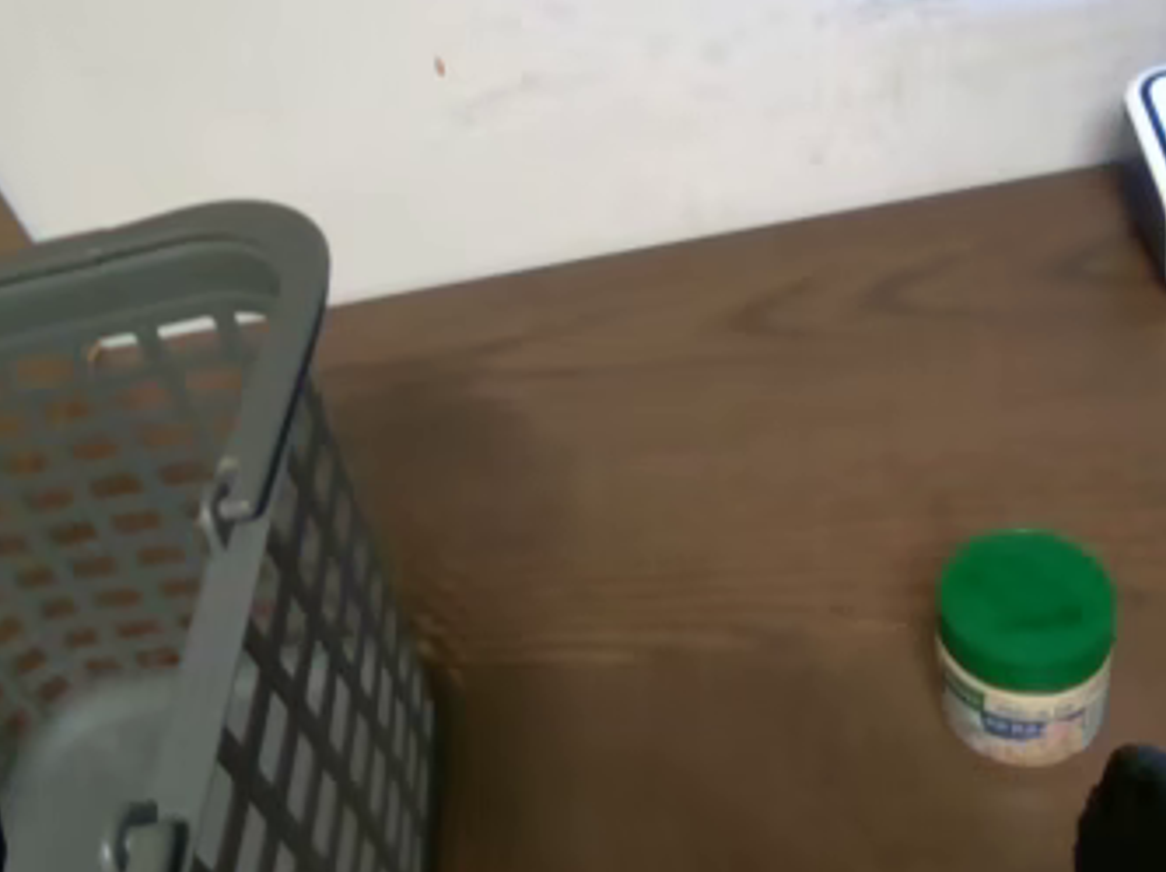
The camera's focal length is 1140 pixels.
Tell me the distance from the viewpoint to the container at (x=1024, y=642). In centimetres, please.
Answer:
About 43.4 cm
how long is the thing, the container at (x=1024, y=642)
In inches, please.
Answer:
About 3.9 in
